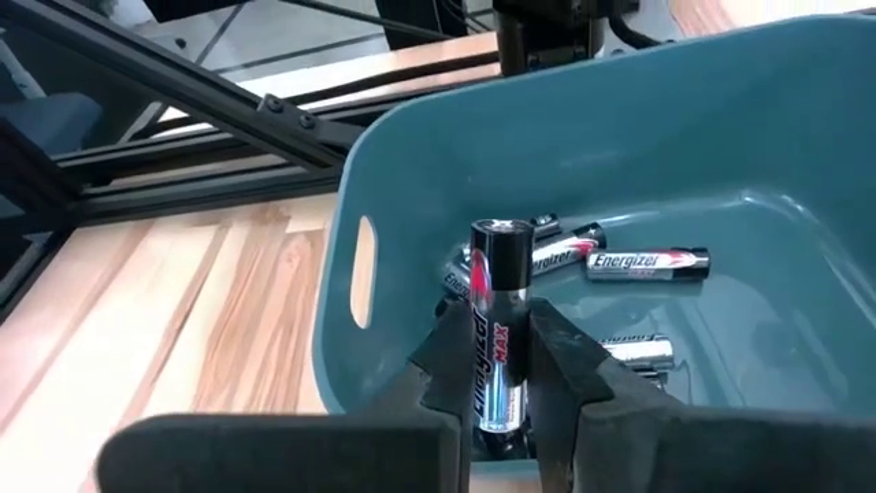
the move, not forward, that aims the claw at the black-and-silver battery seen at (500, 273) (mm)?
right by 1; up by 19
